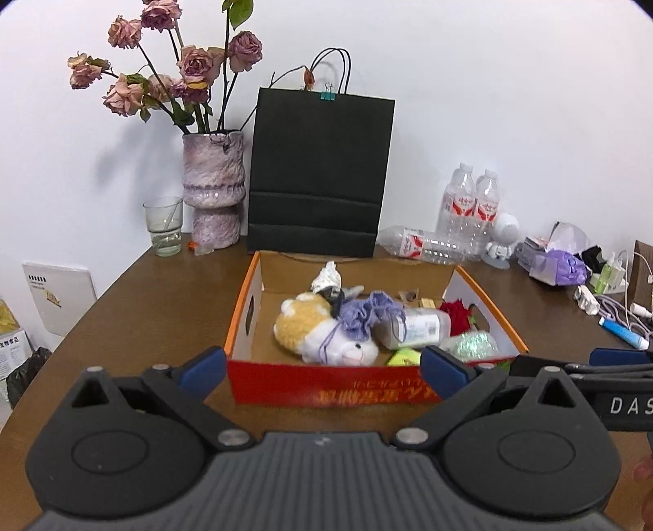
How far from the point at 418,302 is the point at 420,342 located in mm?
156

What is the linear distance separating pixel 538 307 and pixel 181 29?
39.42 inches

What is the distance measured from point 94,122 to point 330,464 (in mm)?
907

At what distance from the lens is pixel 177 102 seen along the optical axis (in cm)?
47.8

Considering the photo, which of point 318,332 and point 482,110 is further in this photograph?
point 482,110

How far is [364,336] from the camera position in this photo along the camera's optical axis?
32.2cm

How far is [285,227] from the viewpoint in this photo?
23.23 inches

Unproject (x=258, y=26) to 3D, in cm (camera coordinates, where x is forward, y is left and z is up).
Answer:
(49.2, 14.3, 53.4)

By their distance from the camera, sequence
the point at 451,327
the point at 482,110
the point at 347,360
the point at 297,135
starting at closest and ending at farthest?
the point at 347,360, the point at 451,327, the point at 297,135, the point at 482,110

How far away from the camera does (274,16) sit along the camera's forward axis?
0.482 meters

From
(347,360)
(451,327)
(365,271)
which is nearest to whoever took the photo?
(347,360)

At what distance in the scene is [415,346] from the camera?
360 millimetres

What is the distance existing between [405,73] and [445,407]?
68.6 cm

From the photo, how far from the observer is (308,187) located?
22.11 inches

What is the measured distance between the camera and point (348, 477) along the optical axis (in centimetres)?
4.8

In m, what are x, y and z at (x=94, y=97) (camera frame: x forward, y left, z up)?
(0.529, 0.606, 0.461)

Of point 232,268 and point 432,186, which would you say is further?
point 432,186

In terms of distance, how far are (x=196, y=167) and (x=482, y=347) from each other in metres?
0.556

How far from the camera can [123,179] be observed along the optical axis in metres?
0.643

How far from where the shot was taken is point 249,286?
38.2 centimetres

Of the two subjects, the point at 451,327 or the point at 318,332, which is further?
the point at 451,327

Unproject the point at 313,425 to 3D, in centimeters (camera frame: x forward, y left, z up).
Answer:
(28.2, 1.1, -15.4)

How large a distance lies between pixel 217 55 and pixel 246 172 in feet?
0.905
